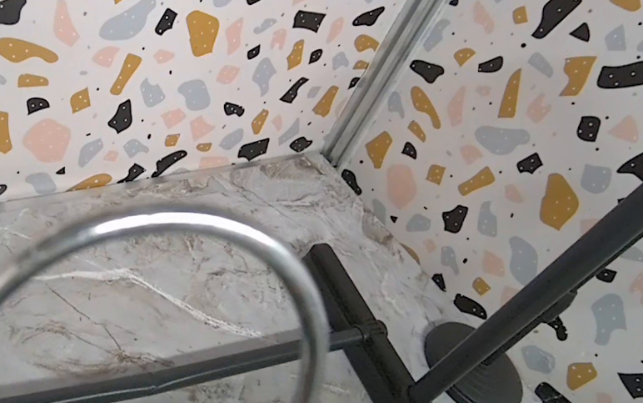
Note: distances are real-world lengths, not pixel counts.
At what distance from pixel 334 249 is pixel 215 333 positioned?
0.791ft

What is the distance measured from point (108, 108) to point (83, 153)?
6.3 cm

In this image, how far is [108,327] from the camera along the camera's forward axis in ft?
1.69

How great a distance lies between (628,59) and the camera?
0.74 m

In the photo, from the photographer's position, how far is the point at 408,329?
2.422 ft

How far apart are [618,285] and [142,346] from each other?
1.812 ft

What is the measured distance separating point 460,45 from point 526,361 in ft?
1.31

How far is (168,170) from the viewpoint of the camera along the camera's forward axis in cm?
73.6

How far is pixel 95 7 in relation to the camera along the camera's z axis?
505mm

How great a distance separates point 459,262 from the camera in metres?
0.88

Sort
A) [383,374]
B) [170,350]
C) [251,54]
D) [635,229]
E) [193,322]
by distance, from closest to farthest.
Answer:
1. [635,229]
2. [170,350]
3. [193,322]
4. [383,374]
5. [251,54]

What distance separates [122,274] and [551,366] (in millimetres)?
565

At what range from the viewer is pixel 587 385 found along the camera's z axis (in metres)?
0.80

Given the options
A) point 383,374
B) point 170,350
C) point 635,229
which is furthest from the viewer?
point 383,374

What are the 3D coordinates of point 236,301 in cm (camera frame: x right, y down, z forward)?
(-9.8, 10.6, 62.3)

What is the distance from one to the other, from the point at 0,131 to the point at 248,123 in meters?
0.35

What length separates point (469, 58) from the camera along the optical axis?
0.83 meters

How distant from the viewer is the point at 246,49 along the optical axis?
27.13 inches

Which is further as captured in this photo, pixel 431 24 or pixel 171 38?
pixel 431 24

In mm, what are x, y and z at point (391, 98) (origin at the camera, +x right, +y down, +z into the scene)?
(90, -142, 907)

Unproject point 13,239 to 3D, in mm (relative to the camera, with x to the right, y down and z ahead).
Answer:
(-319, 37, 522)

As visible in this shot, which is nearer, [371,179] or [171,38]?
[171,38]

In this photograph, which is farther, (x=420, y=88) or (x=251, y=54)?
(x=420, y=88)
